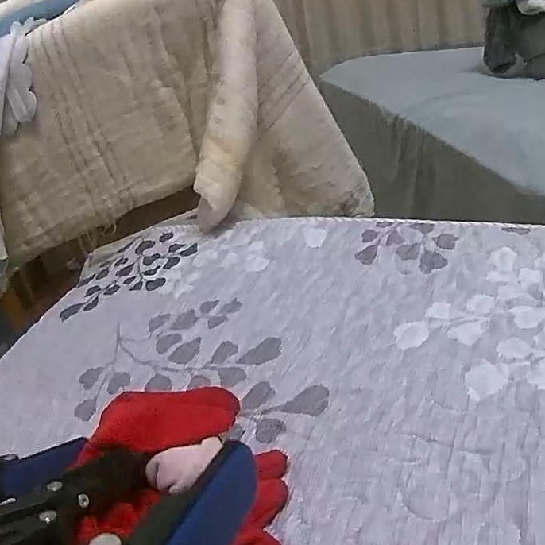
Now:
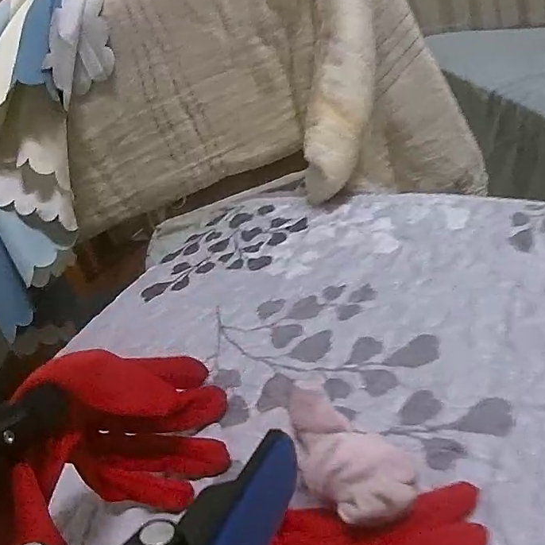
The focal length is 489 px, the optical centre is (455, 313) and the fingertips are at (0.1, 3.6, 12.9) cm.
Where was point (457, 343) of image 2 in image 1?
[295, 343]
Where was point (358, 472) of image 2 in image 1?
[188, 449]
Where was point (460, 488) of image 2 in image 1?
[271, 455]
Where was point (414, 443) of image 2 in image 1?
[250, 423]
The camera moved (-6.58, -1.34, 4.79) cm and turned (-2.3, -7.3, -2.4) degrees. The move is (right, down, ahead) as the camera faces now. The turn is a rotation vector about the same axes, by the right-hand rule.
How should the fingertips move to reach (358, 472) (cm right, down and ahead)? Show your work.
Same point in image 1: (188, 449)
Lens distortion: too large to triangulate
Depth by eye: about 16.4 cm
Right of the camera: about -3.4 cm
Down from the camera: about 5.6 cm
From the fingertips = (right, down, depth) - fingertips = (-3.4, 5.6, 16.4) - (0.1, 3.6, 12.9) = (-3.5, 2.0, 3.5) cm
If I closed now, would that point be between the fingertips? no
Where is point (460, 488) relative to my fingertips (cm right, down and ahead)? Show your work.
Same point in image 1: (271, 455)
Lens distortion: too large to triangulate
Depth by eye: about 18.7 cm
Right of the camera: about 0.2 cm
Down from the camera: about 7.0 cm
From the fingertips = (right, down, depth) - fingertips = (0.2, 7.0, 18.7) - (0.1, 3.6, 12.9) = (0.1, 3.4, 5.8) cm
If I closed now, would that point be between the fingertips? no
